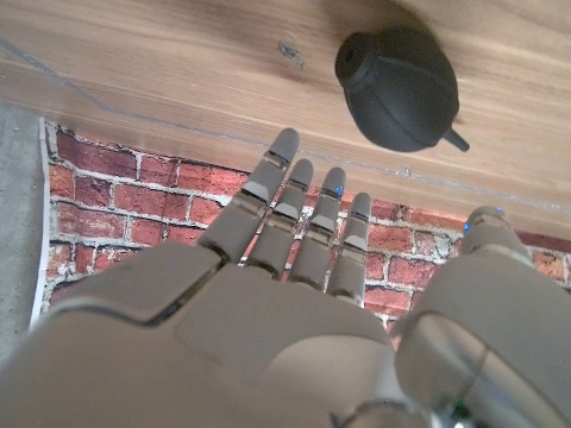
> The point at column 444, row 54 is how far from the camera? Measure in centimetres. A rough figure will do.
14
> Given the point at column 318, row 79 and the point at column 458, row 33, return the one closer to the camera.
point at column 458, row 33
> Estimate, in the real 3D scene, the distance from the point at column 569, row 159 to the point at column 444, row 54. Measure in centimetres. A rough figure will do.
19
